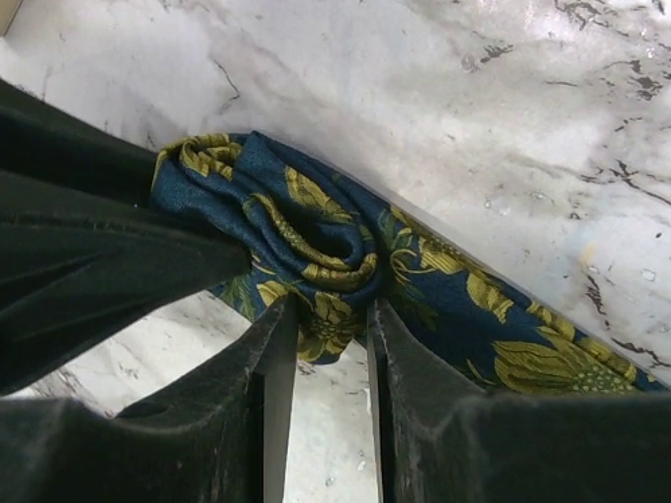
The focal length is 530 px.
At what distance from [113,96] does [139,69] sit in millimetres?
19

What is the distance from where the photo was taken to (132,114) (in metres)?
0.20

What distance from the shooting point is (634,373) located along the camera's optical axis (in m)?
0.12

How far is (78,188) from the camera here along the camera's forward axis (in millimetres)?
151

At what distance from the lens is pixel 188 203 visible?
0.14 meters

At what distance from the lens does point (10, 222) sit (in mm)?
114

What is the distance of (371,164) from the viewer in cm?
15.1

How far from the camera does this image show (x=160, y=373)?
0.23 meters

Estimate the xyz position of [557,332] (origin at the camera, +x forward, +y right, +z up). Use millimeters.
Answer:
(129, 55, -20)

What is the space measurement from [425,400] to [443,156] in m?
0.08

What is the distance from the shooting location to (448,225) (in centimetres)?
14.3

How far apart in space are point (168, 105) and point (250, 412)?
0.14m

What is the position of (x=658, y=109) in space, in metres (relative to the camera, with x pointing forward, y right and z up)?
(0.110, 0.070, 0.031)

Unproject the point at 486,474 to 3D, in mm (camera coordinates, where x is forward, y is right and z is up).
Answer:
(33, 10, -14)

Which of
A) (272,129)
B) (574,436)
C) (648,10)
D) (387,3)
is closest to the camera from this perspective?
(574,436)

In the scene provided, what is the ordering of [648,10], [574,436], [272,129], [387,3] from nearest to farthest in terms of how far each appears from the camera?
[574,436] < [648,10] < [387,3] < [272,129]

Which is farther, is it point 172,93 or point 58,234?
point 172,93

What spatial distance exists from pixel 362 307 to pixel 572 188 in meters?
0.06

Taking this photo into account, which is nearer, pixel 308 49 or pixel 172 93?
pixel 308 49

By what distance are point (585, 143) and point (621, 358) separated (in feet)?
0.17

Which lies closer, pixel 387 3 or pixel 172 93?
pixel 387 3

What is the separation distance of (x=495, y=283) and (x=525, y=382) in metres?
0.03

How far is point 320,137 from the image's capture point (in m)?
0.16
